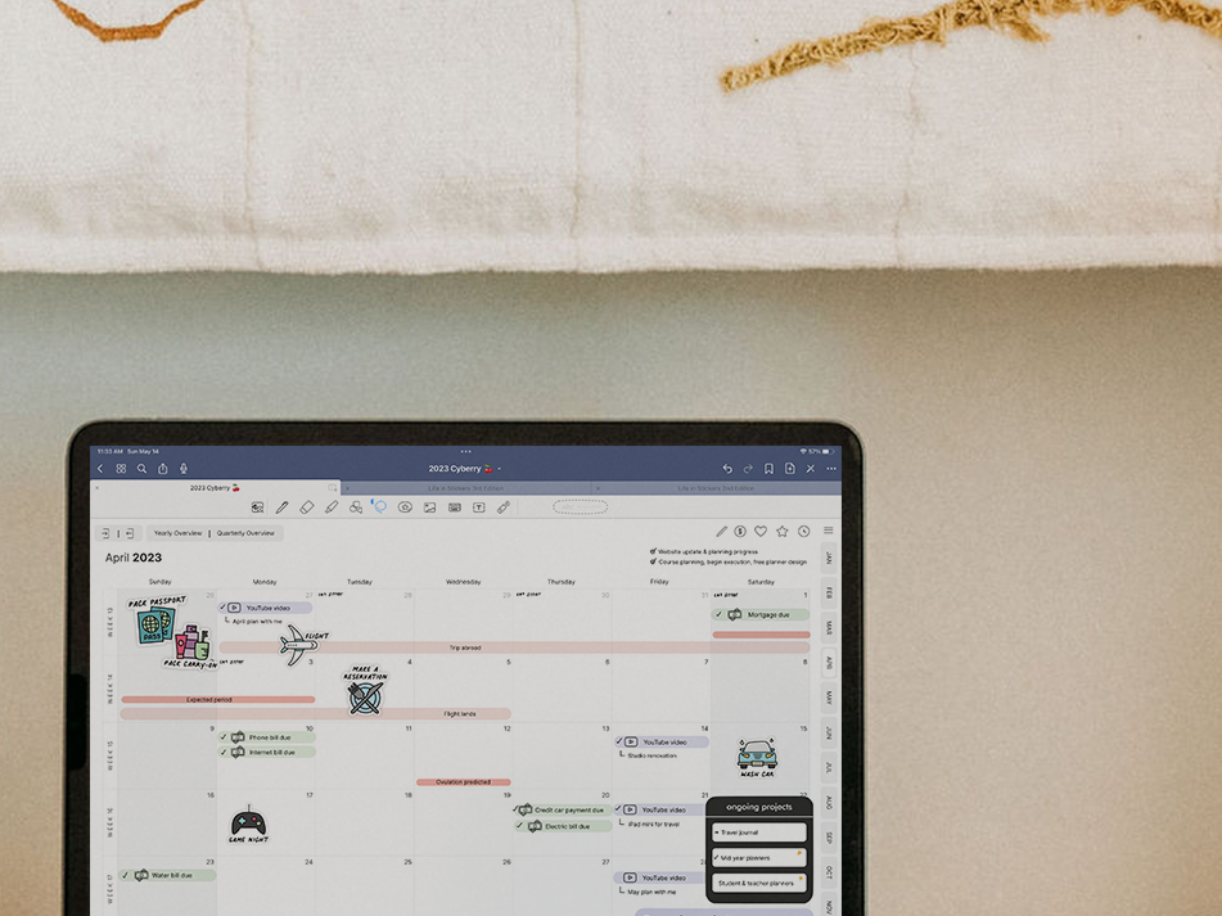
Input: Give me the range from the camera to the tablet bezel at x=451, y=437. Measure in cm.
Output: 104.4 cm
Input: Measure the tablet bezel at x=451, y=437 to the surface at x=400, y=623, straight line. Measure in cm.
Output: 6.8 cm
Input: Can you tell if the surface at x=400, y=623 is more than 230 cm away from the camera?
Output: no
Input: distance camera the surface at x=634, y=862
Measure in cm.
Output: 103.8 cm
